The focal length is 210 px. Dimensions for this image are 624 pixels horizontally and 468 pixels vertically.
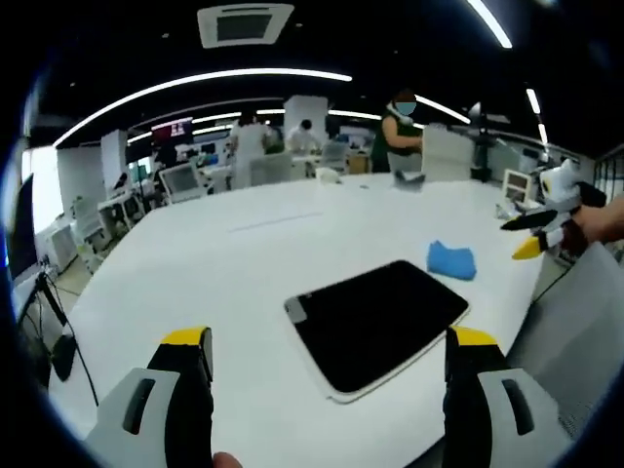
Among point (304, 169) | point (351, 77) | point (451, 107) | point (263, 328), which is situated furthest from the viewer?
point (451, 107)

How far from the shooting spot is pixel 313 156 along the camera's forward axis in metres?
3.196

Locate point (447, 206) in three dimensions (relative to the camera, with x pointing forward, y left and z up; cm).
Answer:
(69.6, -48.2, 12.4)

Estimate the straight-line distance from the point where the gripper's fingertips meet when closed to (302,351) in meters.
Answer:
0.106

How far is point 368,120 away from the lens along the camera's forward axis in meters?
5.355

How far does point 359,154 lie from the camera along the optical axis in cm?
460.7

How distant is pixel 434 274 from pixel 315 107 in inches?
238.98

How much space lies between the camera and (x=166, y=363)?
0.057 m

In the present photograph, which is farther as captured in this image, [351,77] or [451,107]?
[451,107]

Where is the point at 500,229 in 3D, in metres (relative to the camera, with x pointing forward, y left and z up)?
(0.493, -0.582, 0.028)

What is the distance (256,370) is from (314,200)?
25.79 inches

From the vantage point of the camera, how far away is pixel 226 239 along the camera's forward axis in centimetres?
47.2

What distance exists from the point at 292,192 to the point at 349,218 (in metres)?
0.412

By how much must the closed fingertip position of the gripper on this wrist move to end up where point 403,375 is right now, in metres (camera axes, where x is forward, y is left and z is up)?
(0.040, -0.084, -0.089)

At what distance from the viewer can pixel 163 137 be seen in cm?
190.3

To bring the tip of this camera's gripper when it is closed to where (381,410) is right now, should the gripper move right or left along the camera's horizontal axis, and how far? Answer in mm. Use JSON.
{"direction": "right", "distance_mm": 55}

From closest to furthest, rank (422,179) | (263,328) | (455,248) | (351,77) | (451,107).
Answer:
(263,328), (455,248), (422,179), (351,77), (451,107)

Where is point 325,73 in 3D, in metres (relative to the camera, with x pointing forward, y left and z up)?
(3.256, -0.044, 3.360)

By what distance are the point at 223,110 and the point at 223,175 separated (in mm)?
3700

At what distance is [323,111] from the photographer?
5146 millimetres

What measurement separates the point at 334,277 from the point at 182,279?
28.2cm

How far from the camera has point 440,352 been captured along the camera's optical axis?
0.182 m

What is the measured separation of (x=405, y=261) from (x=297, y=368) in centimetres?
25.9

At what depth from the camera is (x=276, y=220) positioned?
1.879 ft

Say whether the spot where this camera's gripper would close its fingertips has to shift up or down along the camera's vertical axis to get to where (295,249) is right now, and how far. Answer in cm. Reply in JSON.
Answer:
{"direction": "up", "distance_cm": 2.8}

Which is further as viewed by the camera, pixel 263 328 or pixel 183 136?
pixel 183 136

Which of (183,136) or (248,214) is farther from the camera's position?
(183,136)
